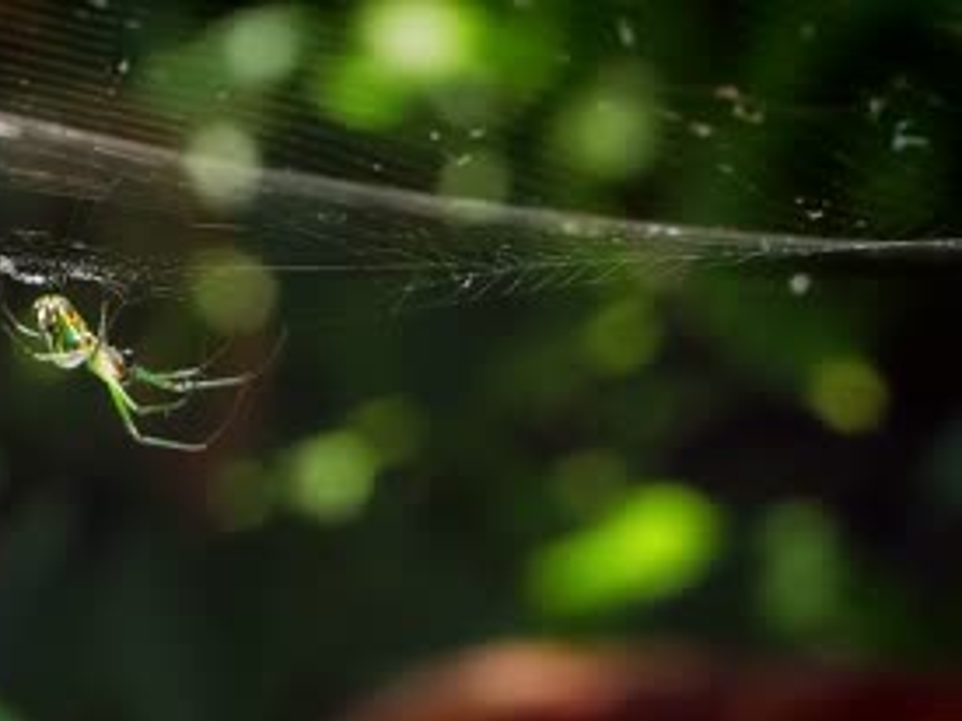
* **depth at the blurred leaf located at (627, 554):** 78 centimetres
